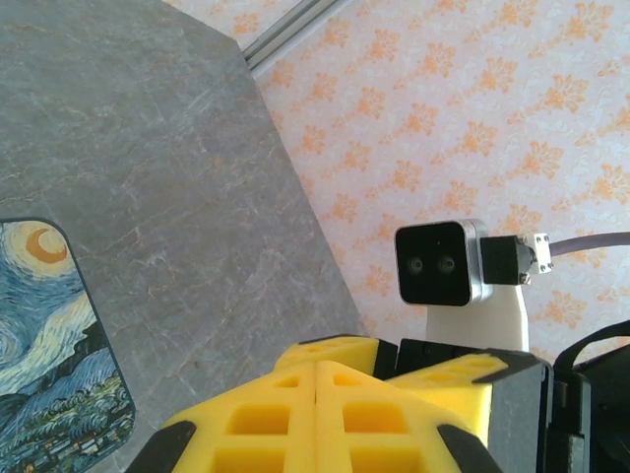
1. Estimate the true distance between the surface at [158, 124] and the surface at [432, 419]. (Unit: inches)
17.5
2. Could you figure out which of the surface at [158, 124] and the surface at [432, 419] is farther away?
surface at [158, 124]
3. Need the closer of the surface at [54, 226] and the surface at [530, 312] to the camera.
surface at [54, 226]
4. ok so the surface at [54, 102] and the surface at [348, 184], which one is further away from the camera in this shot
surface at [348, 184]
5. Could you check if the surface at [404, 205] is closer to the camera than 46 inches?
yes
